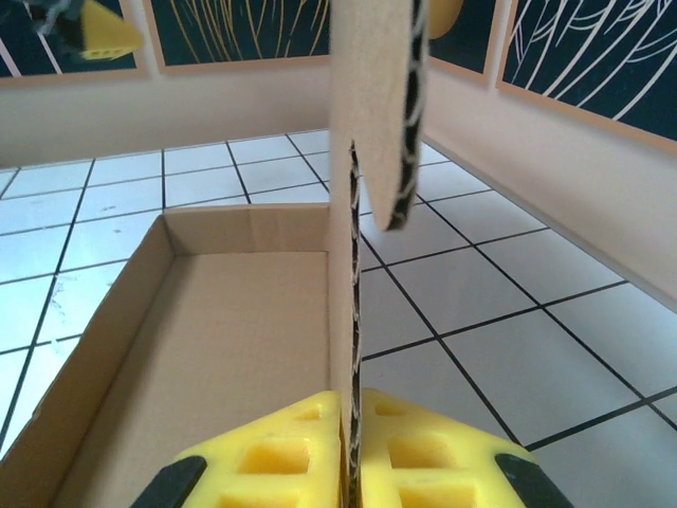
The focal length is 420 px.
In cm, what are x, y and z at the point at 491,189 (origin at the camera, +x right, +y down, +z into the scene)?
(19.6, -8.7, 53.3)

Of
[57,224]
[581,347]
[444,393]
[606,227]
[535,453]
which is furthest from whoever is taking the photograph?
[57,224]

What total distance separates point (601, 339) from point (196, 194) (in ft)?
1.517

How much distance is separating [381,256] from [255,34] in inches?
19.00

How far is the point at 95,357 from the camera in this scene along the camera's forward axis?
0.268 metres

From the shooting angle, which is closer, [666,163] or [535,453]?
[535,453]

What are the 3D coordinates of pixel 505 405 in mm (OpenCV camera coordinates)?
(110, 97, 275)

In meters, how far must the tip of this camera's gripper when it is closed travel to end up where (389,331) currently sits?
0.243

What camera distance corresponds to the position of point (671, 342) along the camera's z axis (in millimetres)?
317

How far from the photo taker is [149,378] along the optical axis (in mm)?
287

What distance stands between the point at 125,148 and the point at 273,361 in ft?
1.821

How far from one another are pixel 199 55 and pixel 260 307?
513 millimetres

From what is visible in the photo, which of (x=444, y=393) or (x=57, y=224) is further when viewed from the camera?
(x=57, y=224)

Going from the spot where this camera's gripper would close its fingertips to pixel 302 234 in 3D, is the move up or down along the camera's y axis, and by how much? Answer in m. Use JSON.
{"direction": "up", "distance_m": 0.057}

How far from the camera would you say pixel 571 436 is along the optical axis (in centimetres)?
25.6

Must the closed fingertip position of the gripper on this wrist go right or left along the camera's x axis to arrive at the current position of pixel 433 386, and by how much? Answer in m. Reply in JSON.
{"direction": "right", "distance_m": 0.064}

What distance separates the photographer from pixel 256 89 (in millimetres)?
717

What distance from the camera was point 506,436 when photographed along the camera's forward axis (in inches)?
10.12

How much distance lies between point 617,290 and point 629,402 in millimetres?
128

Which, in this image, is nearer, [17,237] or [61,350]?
[61,350]

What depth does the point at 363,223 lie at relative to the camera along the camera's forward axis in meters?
0.470

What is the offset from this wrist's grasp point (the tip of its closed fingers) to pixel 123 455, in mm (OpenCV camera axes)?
(-128, 81, 150)

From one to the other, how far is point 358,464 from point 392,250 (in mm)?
367

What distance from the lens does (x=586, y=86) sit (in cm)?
42.7

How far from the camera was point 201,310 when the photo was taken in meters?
0.341

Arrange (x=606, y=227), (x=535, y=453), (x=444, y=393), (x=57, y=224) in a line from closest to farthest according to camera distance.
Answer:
(x=535, y=453)
(x=444, y=393)
(x=606, y=227)
(x=57, y=224)

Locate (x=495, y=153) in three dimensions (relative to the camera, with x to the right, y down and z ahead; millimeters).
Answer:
(218, -145, 577)
